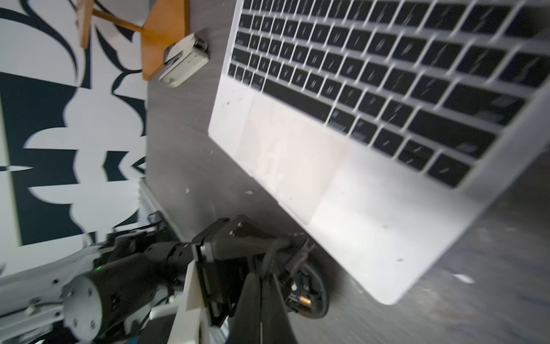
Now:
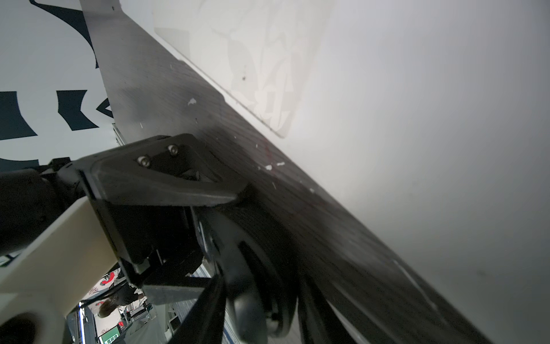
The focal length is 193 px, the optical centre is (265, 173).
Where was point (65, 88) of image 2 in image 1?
[114, 149]
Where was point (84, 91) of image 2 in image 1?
[126, 152]
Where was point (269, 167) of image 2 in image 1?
[294, 233]
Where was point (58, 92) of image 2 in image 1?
[107, 152]
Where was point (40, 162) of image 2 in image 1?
[73, 206]
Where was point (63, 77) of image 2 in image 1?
[115, 141]
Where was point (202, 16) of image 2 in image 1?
[269, 167]
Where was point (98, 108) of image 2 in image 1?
[132, 165]
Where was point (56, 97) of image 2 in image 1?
[104, 156]
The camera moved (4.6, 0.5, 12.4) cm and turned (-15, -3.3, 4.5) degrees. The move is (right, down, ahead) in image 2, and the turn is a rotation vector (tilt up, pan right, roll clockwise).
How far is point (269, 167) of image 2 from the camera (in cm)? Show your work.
Match in image 1: (294, 233)
Lens distortion: small
Without the rotation = (294, 233) rotated by (15, 3.3, -4.5) degrees = (307, 178)
Parallax in x = 307 - 269 = 38 px
Pixels from centre = 307 - 265 = 42 px
Depth = (focal length * move right - pixels from centre * move ahead) / parallax = (193 * 4.6 - 42 * 12.4) / 38 = (887.8 - 520.8) / 38 = 367 / 38 = 9.7 cm
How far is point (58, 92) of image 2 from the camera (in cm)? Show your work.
Match in image 1: (107, 152)
Lens distortion: small
Without the rotation = (107, 152) rotated by (15, 3.3, -4.5) degrees = (114, 113)
Parallax in x = 114 - 58 = 56 px
Pixels from centre = 114 - 265 = -151 px
Depth = (focal length * move right - pixels from centre * move ahead) / parallax = (193 * 4.6 - (-151) * 12.4) / 56 = (887.8 - (-1872.4)) / 56 = 2760.2 / 56 = 49.3 cm
